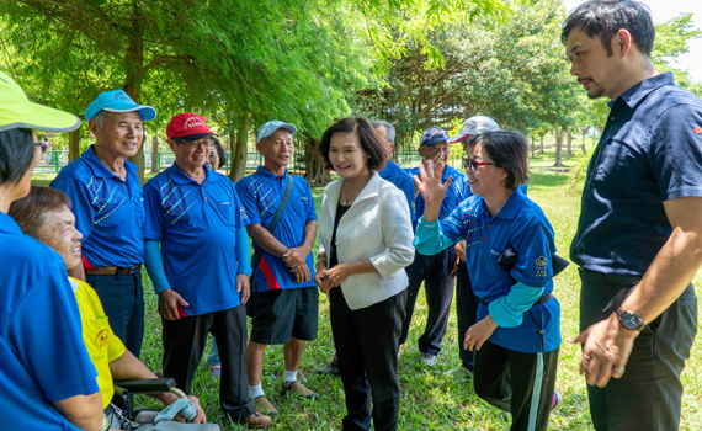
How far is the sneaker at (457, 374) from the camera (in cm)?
406.6
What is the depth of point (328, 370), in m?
4.156
